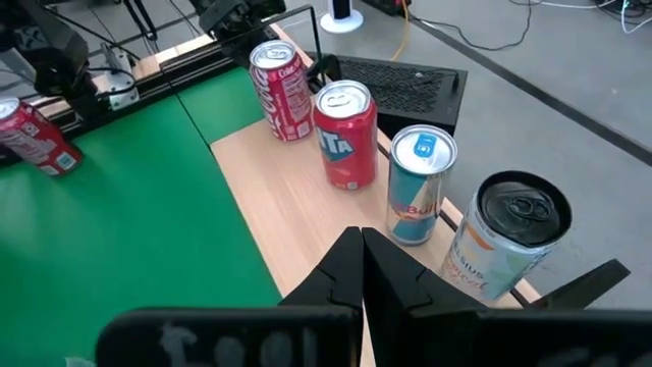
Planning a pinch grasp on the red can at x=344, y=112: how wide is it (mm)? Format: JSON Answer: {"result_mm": 61}
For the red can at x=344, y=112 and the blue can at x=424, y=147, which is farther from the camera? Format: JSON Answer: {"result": "red can"}
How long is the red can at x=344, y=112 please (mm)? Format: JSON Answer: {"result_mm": 126}
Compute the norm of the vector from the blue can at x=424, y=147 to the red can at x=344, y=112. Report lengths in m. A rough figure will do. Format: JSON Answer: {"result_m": 0.09}
